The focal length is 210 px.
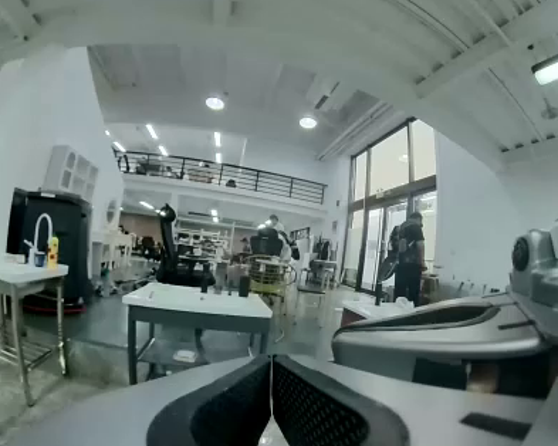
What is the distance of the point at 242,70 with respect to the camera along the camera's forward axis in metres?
5.24

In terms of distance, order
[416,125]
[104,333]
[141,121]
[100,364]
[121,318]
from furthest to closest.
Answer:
[141,121]
[416,125]
[121,318]
[104,333]
[100,364]

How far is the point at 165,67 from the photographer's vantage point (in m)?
5.03

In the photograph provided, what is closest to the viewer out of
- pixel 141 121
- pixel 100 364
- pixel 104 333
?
pixel 100 364

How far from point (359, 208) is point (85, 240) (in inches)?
252.81

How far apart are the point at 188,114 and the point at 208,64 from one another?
6.099 ft

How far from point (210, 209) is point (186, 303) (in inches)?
254.93

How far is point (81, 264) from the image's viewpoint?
150.3 cm

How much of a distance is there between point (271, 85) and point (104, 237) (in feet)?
18.61

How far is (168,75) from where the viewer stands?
5.33 metres

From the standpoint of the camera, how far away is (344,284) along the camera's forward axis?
6.26 meters

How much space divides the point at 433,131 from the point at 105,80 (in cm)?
877.8

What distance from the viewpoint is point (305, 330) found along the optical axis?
226.5 cm

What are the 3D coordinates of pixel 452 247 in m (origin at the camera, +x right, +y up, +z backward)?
(2.721, -0.318, -2.861)

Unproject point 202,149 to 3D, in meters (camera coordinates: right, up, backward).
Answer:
(-2.821, 2.779, -7.651)

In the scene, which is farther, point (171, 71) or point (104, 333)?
point (171, 71)

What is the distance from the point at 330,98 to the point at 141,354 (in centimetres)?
630.3

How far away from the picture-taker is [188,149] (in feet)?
24.86

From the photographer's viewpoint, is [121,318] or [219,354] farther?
[121,318]

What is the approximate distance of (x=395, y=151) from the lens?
17.288ft

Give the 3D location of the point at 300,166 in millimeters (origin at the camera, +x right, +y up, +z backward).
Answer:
(769, 2035, -7722)

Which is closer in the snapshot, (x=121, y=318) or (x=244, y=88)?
(x=121, y=318)

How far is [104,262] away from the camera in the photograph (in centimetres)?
348.4
